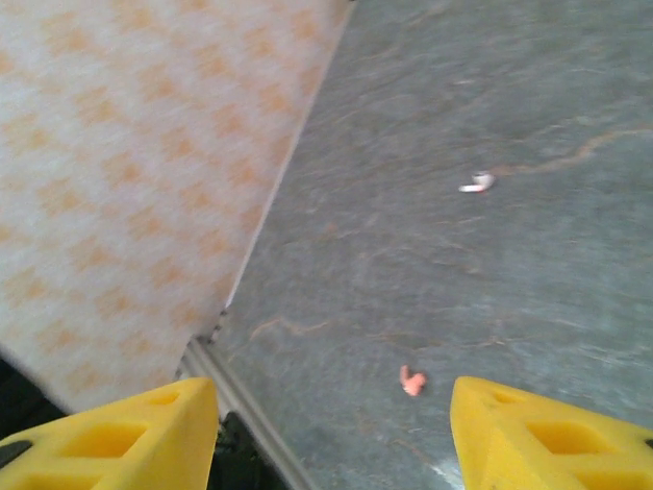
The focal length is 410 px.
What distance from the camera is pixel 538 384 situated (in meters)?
0.320

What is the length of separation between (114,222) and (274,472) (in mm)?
443

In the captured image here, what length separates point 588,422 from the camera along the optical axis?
0.068m

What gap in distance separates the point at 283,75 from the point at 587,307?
24.48 inches

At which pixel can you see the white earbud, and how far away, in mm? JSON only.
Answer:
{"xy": [476, 184], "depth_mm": 412}

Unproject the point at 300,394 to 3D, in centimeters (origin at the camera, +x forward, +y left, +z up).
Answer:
(52.0, 3.3, -19.1)

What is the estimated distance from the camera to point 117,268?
0.671 metres

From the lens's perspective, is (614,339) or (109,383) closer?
(614,339)

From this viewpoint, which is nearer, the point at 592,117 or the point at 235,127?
the point at 592,117

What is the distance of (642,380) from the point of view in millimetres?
274

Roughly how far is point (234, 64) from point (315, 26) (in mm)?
174

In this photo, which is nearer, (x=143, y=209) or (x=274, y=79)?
(x=143, y=209)

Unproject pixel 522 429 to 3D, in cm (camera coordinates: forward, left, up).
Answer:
(6.6, -3.2, -3.0)

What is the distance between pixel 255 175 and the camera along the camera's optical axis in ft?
2.502

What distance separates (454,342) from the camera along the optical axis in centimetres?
38.4

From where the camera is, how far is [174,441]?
0.230 ft

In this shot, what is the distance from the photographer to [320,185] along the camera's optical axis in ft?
1.995

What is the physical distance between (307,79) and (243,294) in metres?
0.414
